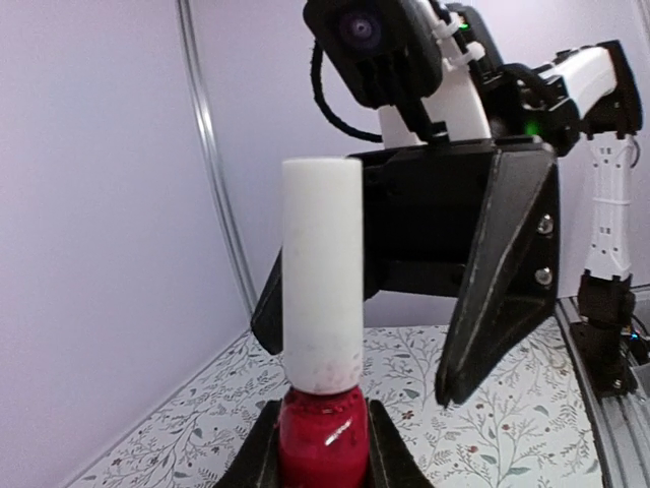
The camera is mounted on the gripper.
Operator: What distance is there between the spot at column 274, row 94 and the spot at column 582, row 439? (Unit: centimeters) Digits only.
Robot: 83.4
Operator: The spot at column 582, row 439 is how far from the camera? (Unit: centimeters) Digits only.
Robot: 28.9
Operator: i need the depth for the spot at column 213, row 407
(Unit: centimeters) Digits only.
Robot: 55.3
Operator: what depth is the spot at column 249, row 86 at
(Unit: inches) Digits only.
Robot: 29.5
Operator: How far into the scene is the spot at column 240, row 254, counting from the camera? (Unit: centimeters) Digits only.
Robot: 87.9
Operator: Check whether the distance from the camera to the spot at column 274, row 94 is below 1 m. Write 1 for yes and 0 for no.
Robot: 1
